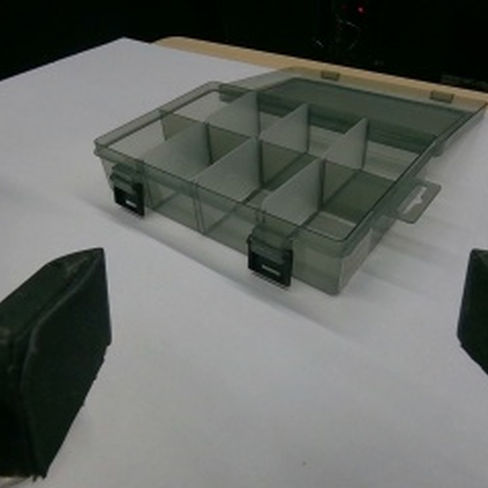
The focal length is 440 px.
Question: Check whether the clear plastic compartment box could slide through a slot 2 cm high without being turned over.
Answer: No

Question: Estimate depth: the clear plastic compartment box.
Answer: 25.7 cm

